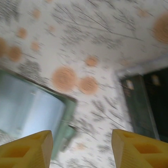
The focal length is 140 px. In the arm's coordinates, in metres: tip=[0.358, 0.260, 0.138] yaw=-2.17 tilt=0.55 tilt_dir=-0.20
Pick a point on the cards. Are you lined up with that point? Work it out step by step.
Cards: at (46, 108)
Spot straight below the gripper: (99, 111)
Offset right in the image: about -0.088 m
Offset up in the image: about 0.003 m
Image right, in the arm's axes = (cos(yaw), sin(yaw)) = (cos(-2.17), sin(-2.17)) = (-0.564, -0.826)
Image up, in the arm's axes = (-sin(yaw), cos(yaw)) = (0.826, -0.564)
Move = offset right * image right + offset up * image up = -0.088 * (-0.564, -0.826) + 0.003 * (0.826, -0.564) = (0.052, 0.071) m
Goal = tip + move = (0.358, 0.260) + (0.052, 0.071) = (0.410, 0.331) m
Length of the move = sqrt(0.052^2 + 0.071^2) = 0.088 m
Lined up (within 0.02 m)? 0.088 >= 0.02, so no
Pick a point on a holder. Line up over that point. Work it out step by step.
Holder: at (27, 106)
Spot straight below the gripper: (99, 111)
Offset right in the image: about -0.125 m
Offset up in the image: about 0.006 m
Image right, in the arm's axes = (cos(yaw), sin(yaw)) = (cos(-2.17), sin(-2.17)) = (-0.564, -0.826)
Image up, in the arm's axes = (-sin(yaw), cos(yaw)) = (0.826, -0.564)
Move = offset right * image right + offset up * image up = -0.125 * (-0.564, -0.826) + 0.006 * (0.826, -0.564) = (0.075, 0.100) m
Goal = tip + move = (0.358, 0.260) + (0.075, 0.100) = (0.433, 0.360) m
Length of the move = sqrt(0.075^2 + 0.100^2) = 0.125 m
Lined up already (within 0.02 m)? 0.125 >= 0.02, so no
